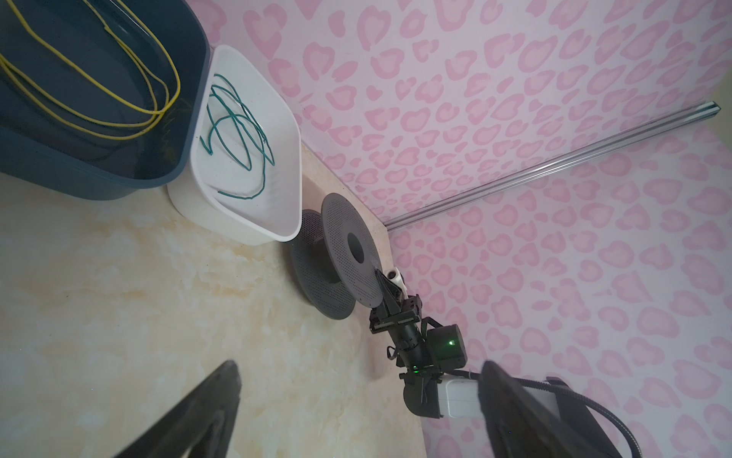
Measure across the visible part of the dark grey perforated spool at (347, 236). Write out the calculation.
True span ≈ 19.1 cm
Edge pixels: (332, 193), (372, 307)
Apparent span = sqrt((372 - 332)^2 + (307 - 193)^2) = 121 px
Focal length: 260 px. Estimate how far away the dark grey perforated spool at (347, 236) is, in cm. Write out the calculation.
Distance from the camera = focal length * true span / apparent span = 260 * 19.1 / 121 = 41.0 cm
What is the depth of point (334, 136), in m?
0.636
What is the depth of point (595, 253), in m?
0.729
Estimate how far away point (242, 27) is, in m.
0.420
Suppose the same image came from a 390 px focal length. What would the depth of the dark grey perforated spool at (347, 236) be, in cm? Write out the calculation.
Distance from the camera = focal length * true span / apparent span = 390 * 19.1 / 121 = 61.6 cm
